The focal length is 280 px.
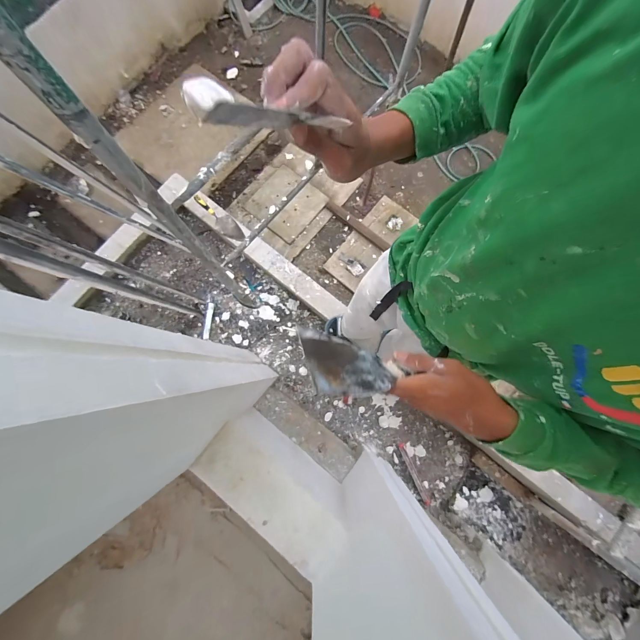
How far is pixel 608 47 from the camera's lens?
0.160 meters

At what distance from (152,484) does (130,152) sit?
246.1 cm

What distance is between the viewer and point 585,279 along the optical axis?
0.646 ft

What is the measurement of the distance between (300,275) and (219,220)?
54.5 centimetres

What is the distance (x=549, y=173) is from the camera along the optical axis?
194 mm

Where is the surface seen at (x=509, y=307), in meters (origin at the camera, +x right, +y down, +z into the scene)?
(0.182, -0.012, 0.271)

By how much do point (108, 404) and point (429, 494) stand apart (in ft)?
5.627

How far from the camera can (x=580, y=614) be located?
4.523 ft

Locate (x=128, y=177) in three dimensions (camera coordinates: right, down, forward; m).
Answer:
(-0.359, -0.266, 0.526)

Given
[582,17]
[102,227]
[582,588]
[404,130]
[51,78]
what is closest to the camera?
[582,17]

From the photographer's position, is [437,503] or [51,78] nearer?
[51,78]

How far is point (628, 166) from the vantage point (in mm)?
156

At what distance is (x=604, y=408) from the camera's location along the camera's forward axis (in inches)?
9.35

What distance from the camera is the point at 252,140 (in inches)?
82.58

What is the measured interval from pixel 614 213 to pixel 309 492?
4.031 feet

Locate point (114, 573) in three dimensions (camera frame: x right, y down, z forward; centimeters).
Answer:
(-87.1, 107.4, 118.9)

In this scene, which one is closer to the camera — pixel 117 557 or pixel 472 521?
pixel 117 557

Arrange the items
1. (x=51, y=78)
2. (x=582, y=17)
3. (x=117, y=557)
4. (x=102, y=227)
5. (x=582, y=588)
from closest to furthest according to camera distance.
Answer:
(x=582, y=17)
(x=51, y=78)
(x=117, y=557)
(x=582, y=588)
(x=102, y=227)

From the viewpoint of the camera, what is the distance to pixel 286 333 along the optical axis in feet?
5.113

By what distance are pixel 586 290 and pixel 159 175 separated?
9.323 feet

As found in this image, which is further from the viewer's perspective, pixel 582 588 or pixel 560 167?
pixel 582 588

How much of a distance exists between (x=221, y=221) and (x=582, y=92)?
5.221ft

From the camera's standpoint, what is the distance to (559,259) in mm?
207
